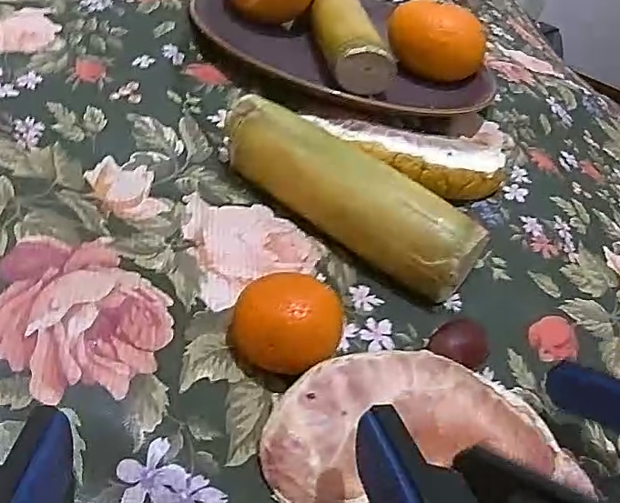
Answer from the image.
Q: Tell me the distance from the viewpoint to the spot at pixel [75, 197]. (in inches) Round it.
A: Around 7 inches
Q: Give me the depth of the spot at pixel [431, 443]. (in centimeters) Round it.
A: Around 15 centimeters
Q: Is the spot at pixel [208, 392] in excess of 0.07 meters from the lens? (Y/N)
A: Y
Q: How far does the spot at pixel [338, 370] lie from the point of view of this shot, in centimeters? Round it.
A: Around 15 centimeters
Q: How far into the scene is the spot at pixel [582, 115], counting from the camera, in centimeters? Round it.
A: Around 41 centimeters
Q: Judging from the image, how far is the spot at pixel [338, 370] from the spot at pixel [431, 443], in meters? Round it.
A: Around 0.03 meters
